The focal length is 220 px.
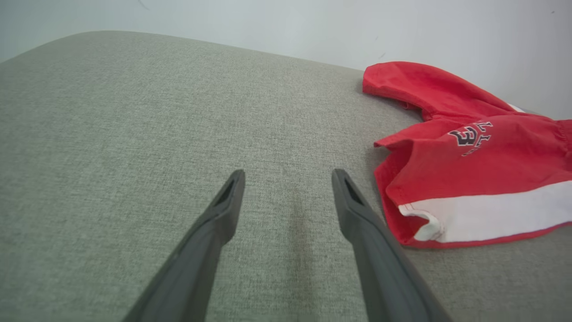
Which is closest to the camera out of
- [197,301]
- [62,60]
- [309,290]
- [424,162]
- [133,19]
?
[197,301]

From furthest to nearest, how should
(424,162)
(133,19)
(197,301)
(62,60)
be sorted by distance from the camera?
(133,19)
(62,60)
(424,162)
(197,301)

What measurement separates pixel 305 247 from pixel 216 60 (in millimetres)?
243

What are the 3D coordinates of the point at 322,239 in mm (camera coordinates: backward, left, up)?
(-133, -23, -51)

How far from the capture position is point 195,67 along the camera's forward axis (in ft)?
0.805

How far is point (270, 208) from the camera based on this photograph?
0.139m

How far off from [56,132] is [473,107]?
1.350ft

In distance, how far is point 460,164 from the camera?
0.569ft

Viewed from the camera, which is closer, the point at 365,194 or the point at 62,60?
the point at 365,194

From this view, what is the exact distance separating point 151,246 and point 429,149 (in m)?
0.171

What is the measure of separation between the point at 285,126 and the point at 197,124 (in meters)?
0.073

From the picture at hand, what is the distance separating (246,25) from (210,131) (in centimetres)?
38.4

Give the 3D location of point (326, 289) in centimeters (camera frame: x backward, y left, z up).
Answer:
(-11.6, -2.3, -7.2)

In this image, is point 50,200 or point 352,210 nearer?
point 352,210

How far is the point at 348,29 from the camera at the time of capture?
469 millimetres

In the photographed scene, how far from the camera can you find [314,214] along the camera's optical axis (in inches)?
5.57

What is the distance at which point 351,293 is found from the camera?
117 mm

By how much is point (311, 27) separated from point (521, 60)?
0.545 m

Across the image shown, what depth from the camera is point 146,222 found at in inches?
4.79

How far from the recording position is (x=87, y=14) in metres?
0.437

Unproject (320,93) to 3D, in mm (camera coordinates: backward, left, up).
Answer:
(-249, -41, 71)

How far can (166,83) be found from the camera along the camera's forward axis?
0.212 meters

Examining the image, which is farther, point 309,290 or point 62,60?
point 62,60
